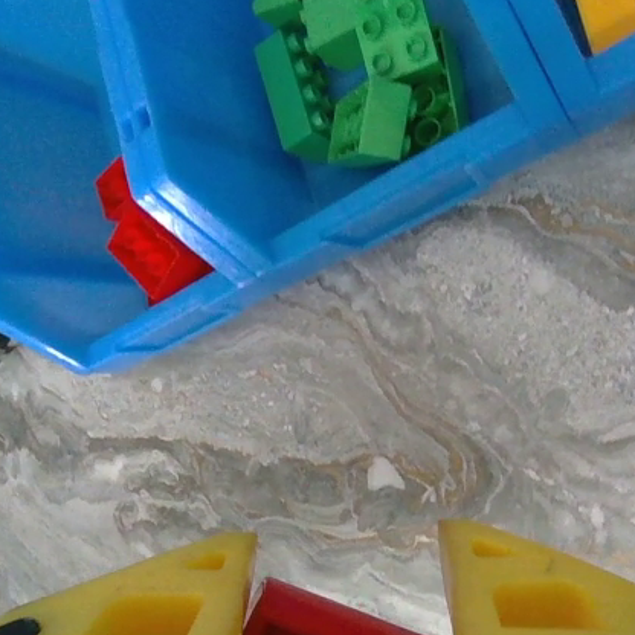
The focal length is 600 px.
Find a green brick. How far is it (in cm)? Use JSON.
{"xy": [295, 80], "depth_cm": 30.9}
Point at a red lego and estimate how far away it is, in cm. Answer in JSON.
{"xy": [156, 258], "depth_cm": 34.4}
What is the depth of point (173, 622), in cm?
7.2
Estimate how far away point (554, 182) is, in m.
0.270
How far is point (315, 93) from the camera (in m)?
0.307
